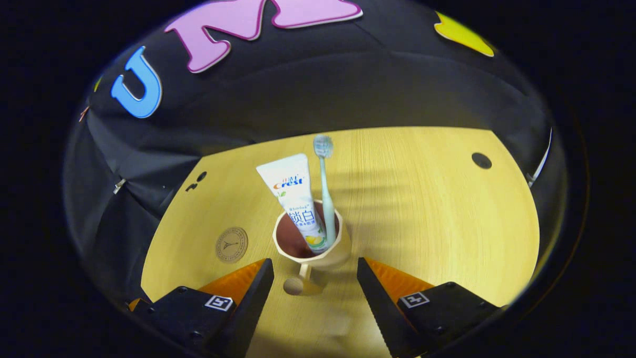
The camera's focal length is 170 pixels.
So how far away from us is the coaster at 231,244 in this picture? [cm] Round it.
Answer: Approximately 30 cm.
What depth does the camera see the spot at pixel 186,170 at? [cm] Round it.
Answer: About 66 cm.
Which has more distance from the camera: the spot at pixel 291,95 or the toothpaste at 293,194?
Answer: The spot at pixel 291,95 lies farther out.
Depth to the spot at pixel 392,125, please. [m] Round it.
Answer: Its depth is about 0.39 m.
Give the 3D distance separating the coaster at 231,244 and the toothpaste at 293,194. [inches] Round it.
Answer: Approximately 10 in.
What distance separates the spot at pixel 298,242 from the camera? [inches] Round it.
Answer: About 8 in from the camera.
